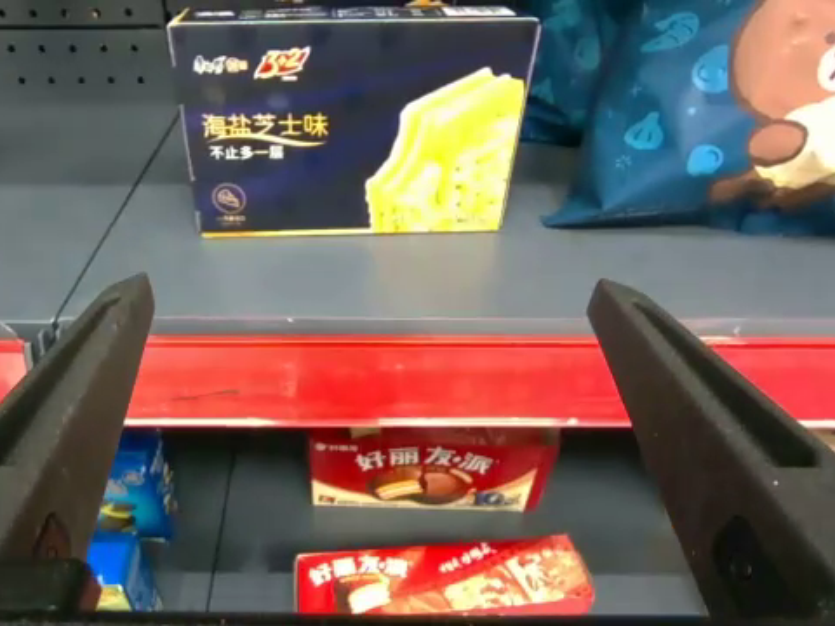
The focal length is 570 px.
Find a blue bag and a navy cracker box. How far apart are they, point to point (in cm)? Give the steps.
Blue bag: at (741, 138), depth ~ 25.8 cm
Navy cracker box: at (350, 105), depth ~ 26.0 cm
Difference in the image plane ~ 18.0 cm
Depth difference = 26.0 - 25.8 = 0.2 cm
Distance = sqrt(difference in the image plane**2 + depth difference**2) = sqrt(18.0**2 + 0.2**2) = 18.0 cm
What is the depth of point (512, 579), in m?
0.47
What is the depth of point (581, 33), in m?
0.34
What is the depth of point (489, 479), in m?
0.61
